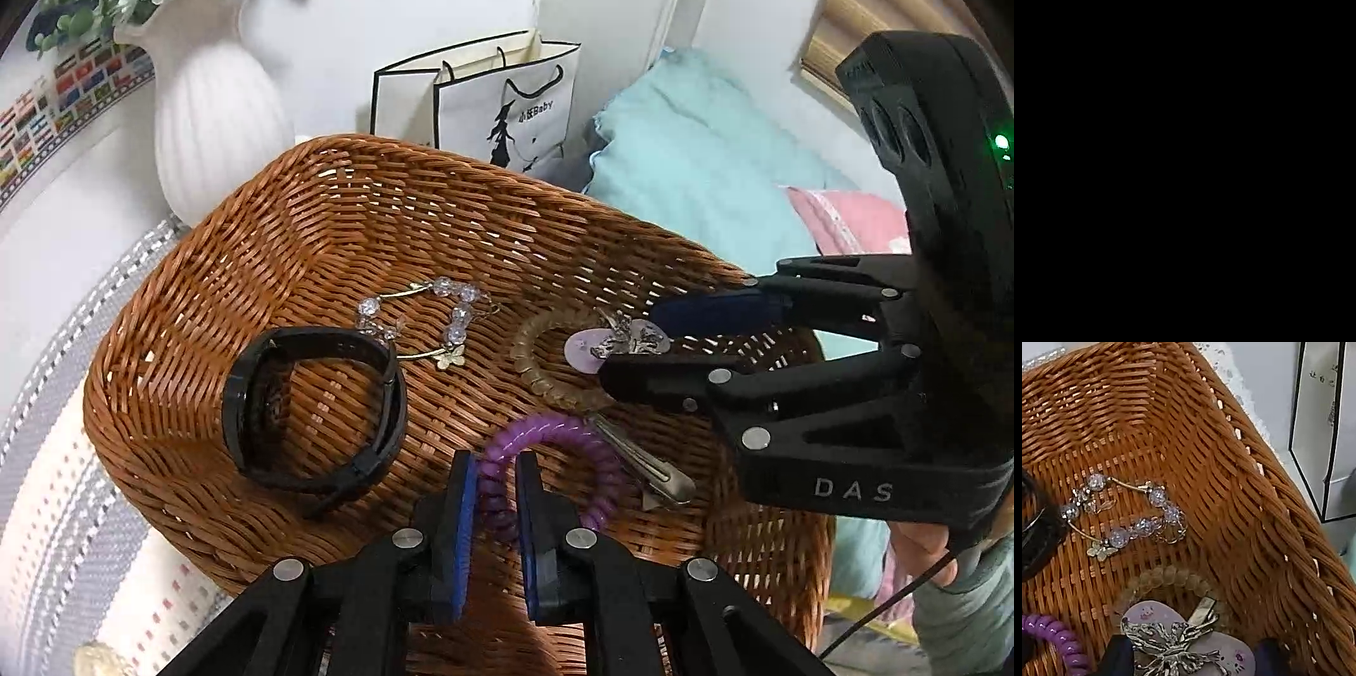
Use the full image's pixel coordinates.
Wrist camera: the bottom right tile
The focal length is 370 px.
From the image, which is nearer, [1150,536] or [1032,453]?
[1150,536]

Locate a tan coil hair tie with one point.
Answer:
(1167, 578)

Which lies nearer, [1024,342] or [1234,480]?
[1234,480]

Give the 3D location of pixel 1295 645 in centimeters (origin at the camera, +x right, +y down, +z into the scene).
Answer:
(3.5, 4.4, 11.0)

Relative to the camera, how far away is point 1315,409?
1.344 ft

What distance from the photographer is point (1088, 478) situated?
0.196m

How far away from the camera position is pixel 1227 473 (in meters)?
0.152

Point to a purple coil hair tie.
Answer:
(1054, 638)

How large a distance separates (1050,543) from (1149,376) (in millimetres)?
121

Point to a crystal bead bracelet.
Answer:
(1131, 513)

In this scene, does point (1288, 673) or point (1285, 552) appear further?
point (1285, 552)

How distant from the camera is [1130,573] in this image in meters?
0.164

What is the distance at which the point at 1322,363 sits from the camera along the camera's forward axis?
0.361 metres

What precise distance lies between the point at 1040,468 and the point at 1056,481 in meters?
0.027

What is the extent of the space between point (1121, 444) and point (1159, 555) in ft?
0.299

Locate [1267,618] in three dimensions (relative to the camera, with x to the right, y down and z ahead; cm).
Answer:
(2.8, 3.8, 12.4)

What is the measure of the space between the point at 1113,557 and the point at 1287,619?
8.8cm

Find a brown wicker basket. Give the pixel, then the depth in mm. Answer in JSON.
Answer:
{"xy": [1256, 489], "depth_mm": 128}

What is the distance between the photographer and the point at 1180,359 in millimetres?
187

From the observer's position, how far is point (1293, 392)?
16.90 inches

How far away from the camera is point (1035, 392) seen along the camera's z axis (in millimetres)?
214

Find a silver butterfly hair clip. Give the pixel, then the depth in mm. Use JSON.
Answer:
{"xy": [1173, 656], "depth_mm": 119}
